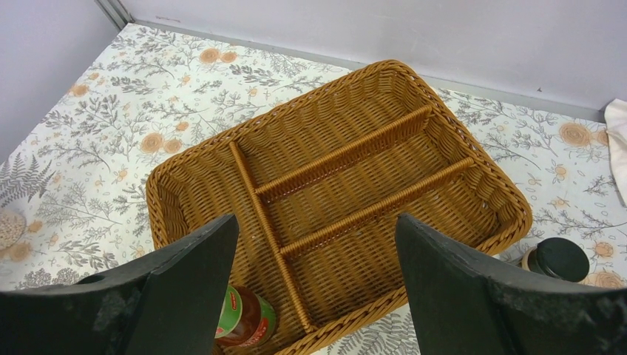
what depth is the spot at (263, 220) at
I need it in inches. ~14.8 inches.
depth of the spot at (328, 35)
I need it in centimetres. ~54.3 centimetres.
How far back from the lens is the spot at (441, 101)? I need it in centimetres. ~41.4 centimetres.
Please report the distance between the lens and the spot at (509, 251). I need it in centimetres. ~38.4 centimetres.
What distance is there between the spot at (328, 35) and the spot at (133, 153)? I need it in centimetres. ~38.1 centimetres.
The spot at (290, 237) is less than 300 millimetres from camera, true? No.
